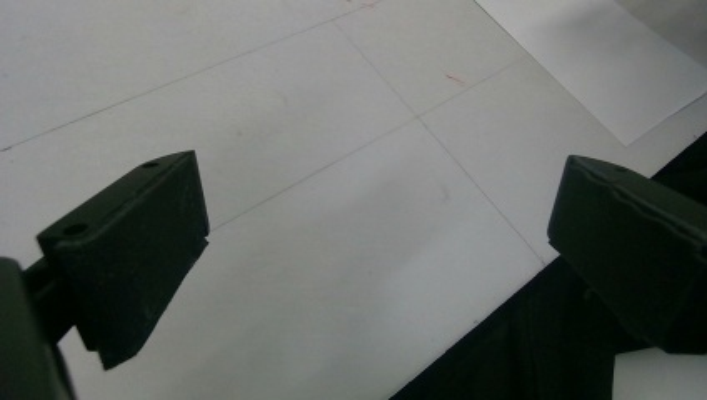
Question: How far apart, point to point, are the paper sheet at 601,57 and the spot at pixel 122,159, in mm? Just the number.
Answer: 313

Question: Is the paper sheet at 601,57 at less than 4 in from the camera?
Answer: No.

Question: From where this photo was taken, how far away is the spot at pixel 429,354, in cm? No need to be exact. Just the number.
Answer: 16

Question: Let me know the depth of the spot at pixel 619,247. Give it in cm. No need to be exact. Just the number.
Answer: 7

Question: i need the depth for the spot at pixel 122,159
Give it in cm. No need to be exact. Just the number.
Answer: 18

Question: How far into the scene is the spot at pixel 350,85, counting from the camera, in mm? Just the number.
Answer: 221

